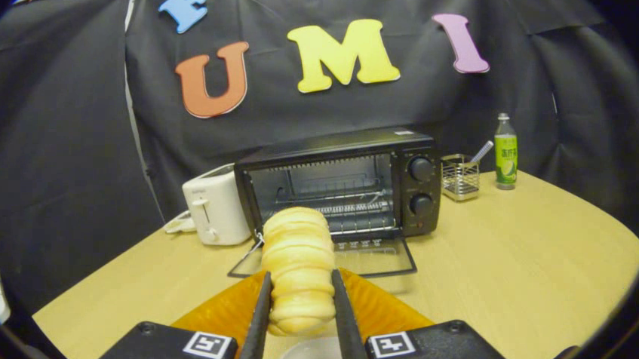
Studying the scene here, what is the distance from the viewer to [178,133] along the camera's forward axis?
802mm

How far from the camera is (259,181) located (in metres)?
0.42

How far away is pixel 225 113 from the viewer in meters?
0.78

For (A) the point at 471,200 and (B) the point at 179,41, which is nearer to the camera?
(A) the point at 471,200

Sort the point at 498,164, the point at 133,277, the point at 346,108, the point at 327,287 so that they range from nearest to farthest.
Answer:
the point at 327,287, the point at 133,277, the point at 498,164, the point at 346,108

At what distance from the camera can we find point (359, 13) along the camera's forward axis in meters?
0.69

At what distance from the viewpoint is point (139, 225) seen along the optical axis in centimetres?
75.4

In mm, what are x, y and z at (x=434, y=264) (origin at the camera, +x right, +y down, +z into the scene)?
(169, 138, 310)

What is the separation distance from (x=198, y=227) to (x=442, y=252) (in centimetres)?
45.8

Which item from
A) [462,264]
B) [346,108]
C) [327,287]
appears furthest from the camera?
[346,108]

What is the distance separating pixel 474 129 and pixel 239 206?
0.78 metres

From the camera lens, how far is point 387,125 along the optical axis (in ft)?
2.38

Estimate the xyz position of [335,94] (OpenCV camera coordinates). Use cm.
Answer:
(5.3, -30.8, 74.0)

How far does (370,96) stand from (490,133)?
458mm

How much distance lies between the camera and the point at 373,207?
467 millimetres

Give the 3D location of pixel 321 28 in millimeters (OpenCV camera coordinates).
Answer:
(18, -611, 716)

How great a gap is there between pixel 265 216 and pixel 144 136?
0.78 metres

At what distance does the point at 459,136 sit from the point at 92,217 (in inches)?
50.38

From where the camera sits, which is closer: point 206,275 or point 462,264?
point 462,264

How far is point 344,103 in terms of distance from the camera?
2.424 feet

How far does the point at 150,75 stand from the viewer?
747 mm

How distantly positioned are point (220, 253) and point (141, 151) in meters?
0.72

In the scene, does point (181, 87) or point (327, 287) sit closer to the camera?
point (327, 287)
